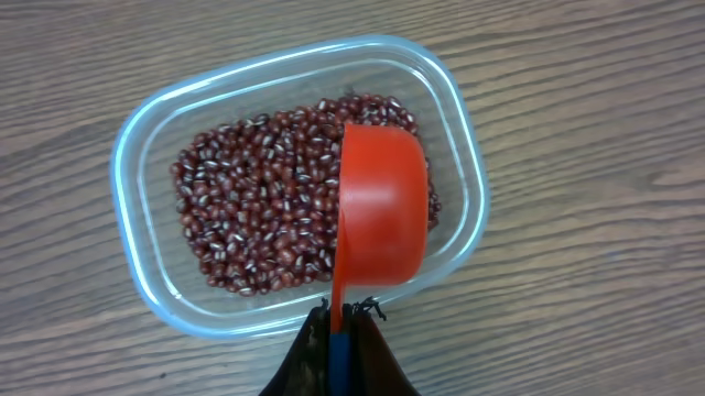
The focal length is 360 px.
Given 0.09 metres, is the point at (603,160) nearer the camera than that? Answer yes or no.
no
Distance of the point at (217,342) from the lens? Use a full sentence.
The point at (217,342) has a depth from the camera of 21.7 centimetres.
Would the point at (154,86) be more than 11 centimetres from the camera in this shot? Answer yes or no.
yes
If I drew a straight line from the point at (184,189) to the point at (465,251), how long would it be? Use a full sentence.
In the real scene, the point at (184,189) and the point at (465,251) are separated by 13.9 centimetres, point to point.
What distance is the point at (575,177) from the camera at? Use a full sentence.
The camera is separated from the point at (575,177) by 23.1 centimetres.
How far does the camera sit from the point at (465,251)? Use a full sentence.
The z-distance from the camera to the point at (465,251) is 15.3 centimetres.
